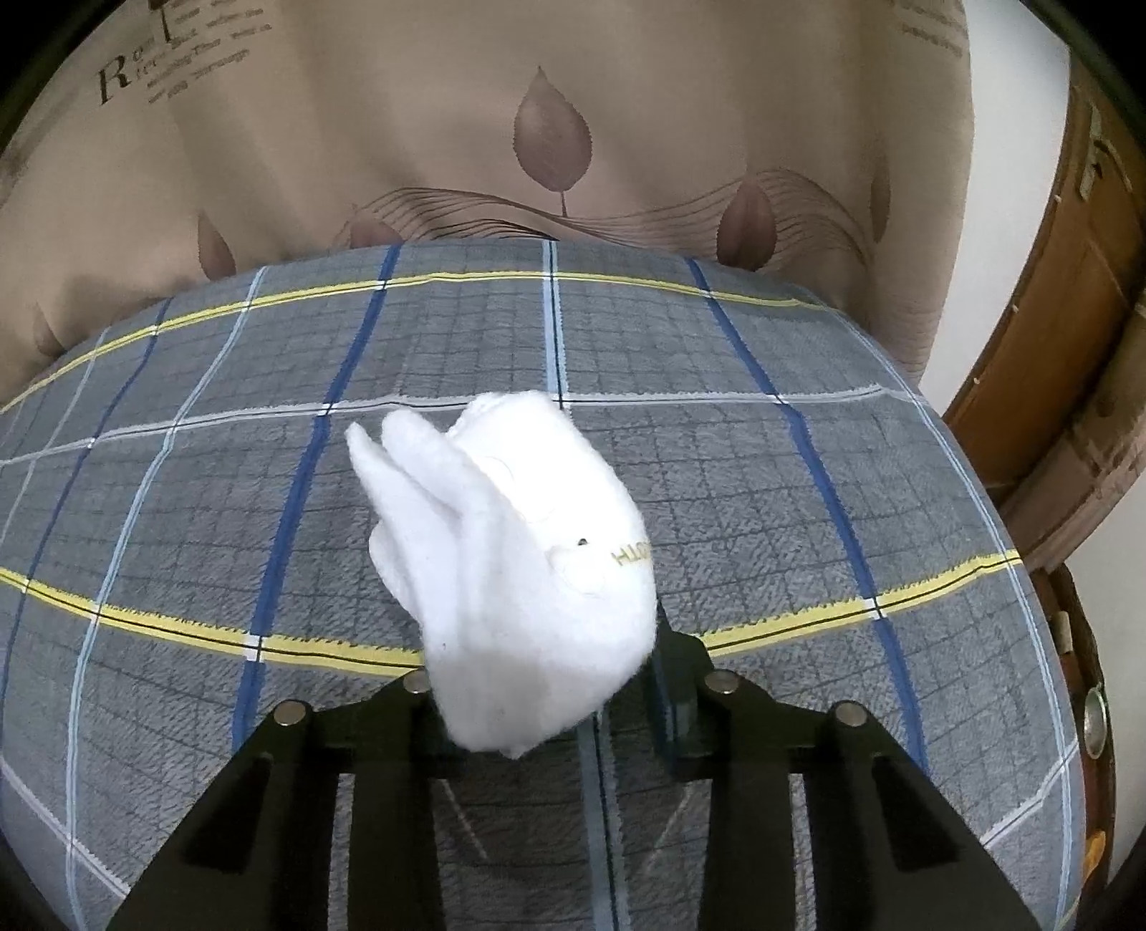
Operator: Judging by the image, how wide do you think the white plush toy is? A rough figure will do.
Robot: 5 cm
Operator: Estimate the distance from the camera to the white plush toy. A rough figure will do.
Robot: 8 cm
